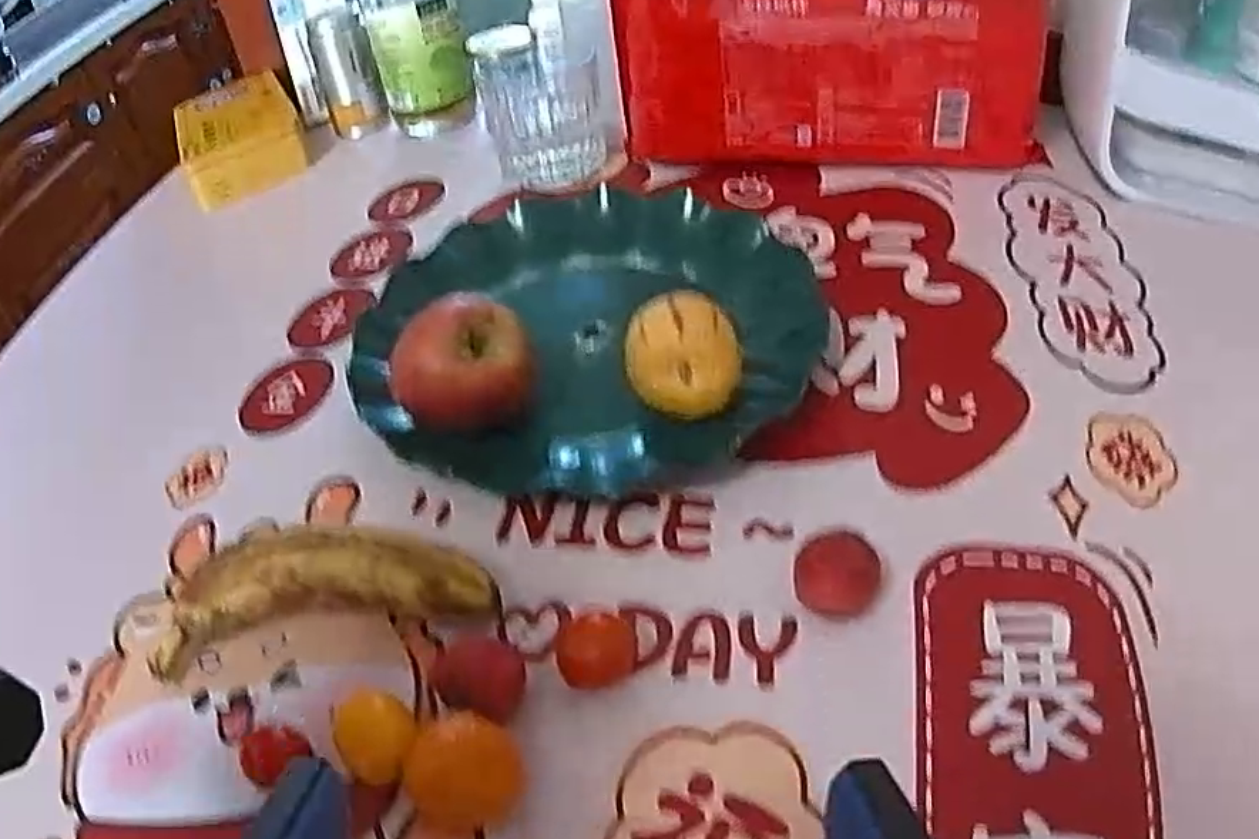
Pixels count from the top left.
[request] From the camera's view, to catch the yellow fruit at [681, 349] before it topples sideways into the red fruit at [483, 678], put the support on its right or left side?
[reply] left
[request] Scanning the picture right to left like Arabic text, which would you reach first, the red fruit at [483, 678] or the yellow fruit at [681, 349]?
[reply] the yellow fruit
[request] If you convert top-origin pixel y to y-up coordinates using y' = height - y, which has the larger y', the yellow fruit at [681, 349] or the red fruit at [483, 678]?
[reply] the yellow fruit
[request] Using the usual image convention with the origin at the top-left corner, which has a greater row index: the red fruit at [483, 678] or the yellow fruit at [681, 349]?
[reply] the red fruit
